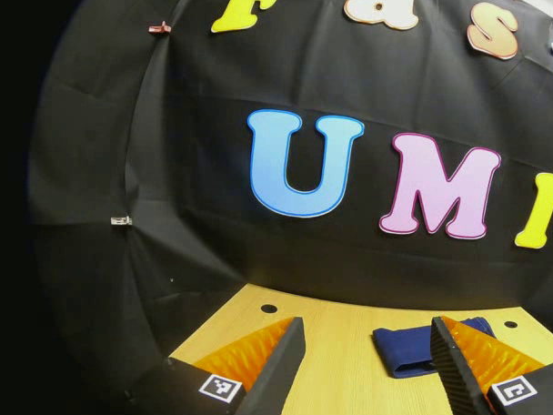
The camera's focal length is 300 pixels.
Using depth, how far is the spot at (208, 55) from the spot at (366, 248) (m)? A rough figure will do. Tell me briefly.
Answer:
They're about 0.85 metres apart.
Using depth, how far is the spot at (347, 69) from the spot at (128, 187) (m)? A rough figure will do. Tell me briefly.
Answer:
They're about 0.83 metres apart.
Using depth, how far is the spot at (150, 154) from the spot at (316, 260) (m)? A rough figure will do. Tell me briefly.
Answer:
They're about 0.67 metres apart.
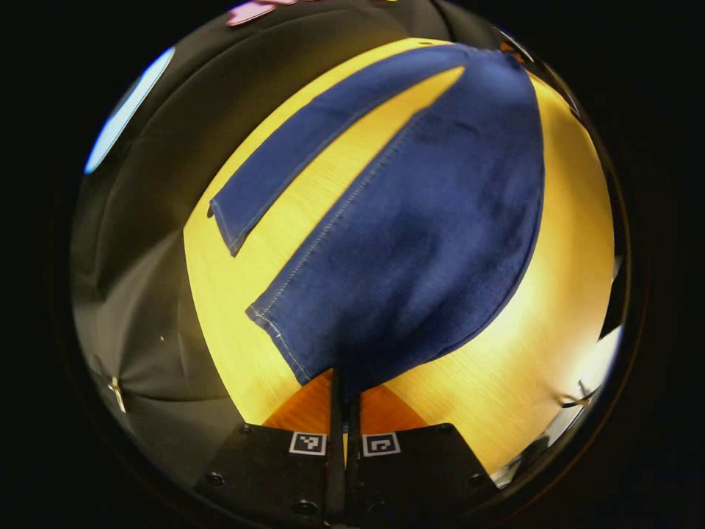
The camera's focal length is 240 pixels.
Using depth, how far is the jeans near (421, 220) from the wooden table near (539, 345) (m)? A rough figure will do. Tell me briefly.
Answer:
They're about 0.12 metres apart.
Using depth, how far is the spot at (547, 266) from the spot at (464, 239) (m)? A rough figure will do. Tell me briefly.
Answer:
They're about 0.06 metres apart.
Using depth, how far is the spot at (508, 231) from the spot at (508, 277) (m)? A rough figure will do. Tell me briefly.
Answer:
They're about 0.03 metres apart.
